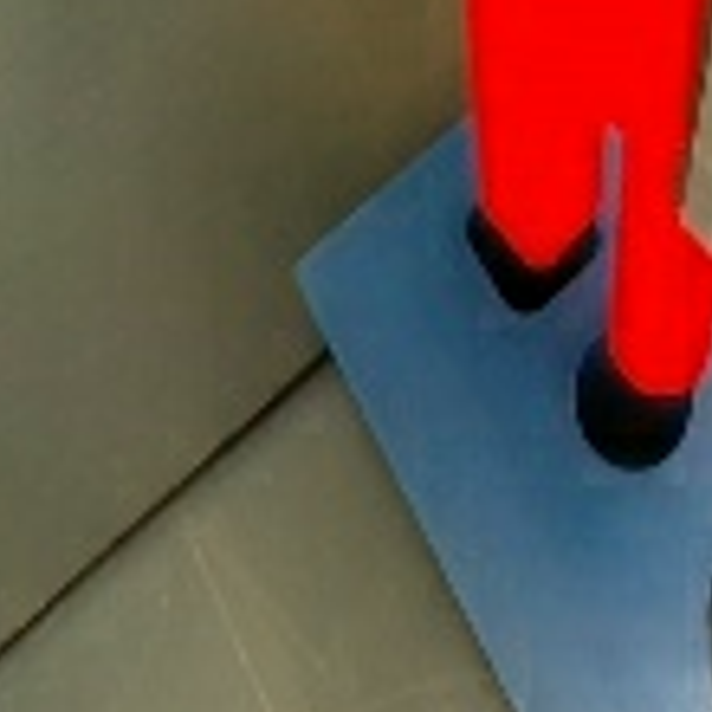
Quick one: depth of pixel (281, 229)?
About 0.244 metres
What's the distance from my viewpoint to pixel (210, 644)?
About 0.246 metres
Camera-to-pixel (475, 288) range?
About 0.204 metres
Straight-line distance, pixel (281, 229) to pixel (352, 242)?
About 0.036 metres
